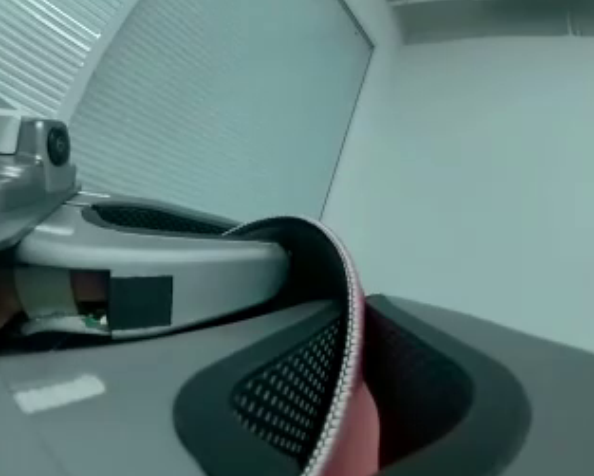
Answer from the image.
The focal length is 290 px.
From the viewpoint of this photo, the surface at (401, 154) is 137.9 cm away.
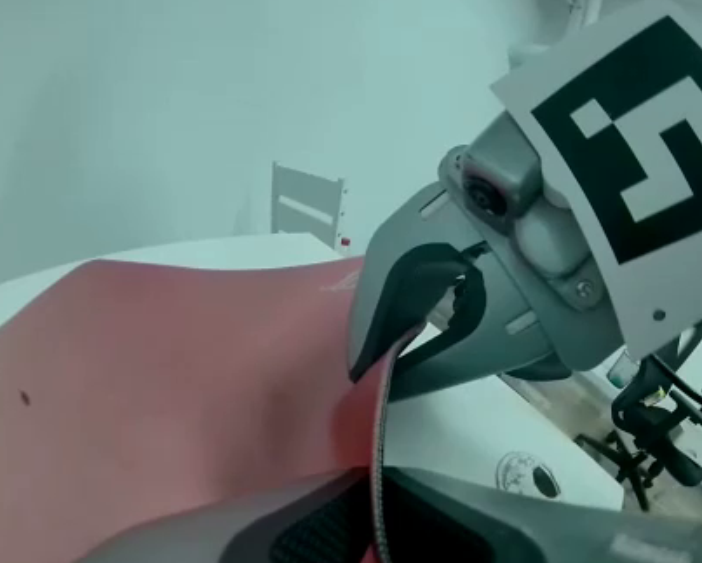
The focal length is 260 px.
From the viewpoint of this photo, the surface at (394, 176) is 144.8 cm away.
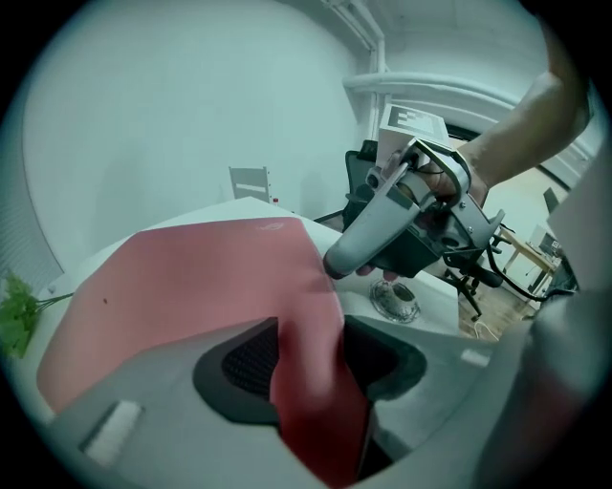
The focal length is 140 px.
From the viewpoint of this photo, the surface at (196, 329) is 10.0 cm away.
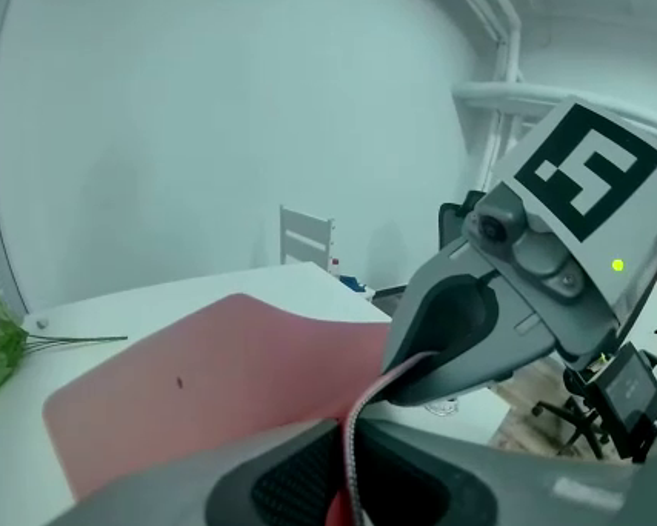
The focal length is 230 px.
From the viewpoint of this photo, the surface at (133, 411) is 18.6 cm away.
